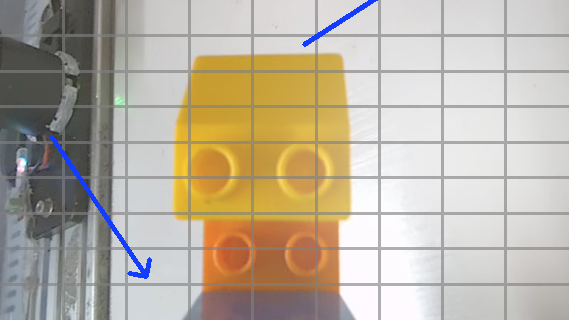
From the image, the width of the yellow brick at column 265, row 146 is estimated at 0.032 meters.
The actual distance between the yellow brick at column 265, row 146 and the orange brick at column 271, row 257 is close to 0.023 meters.
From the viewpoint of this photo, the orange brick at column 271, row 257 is 0.104 meters away.
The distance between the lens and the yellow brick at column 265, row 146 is 0.095 meters.
